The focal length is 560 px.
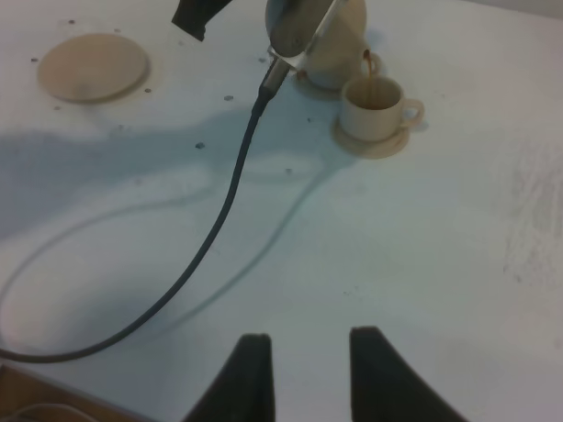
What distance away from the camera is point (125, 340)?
38.5 cm

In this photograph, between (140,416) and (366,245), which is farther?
(366,245)

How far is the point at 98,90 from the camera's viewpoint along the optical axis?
547 mm

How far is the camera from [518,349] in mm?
377

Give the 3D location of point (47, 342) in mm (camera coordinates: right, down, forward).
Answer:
(-160, 90, 386)

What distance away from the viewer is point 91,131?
0.518 m

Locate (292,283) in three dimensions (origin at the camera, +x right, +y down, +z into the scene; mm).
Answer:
(8, 54, 412)

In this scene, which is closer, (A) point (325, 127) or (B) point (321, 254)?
(B) point (321, 254)

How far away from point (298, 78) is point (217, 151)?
0.418 ft

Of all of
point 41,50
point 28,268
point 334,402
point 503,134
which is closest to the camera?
point 334,402

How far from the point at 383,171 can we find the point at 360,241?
80mm

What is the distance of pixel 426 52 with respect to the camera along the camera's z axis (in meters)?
0.593

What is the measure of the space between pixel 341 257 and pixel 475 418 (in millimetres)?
143

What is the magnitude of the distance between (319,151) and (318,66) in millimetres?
84

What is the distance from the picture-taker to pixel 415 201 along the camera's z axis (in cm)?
46.2

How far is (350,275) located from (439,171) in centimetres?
13.6

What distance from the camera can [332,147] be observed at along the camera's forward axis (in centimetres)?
50.3

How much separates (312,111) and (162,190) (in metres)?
0.164

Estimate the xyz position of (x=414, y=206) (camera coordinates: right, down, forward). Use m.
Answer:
(0.109, -0.003, 0.458)

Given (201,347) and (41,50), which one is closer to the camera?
(201,347)

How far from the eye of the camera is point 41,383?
1.238 ft

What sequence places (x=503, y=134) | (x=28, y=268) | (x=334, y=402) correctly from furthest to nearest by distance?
(x=503, y=134) → (x=28, y=268) → (x=334, y=402)

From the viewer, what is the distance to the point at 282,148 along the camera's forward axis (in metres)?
0.504
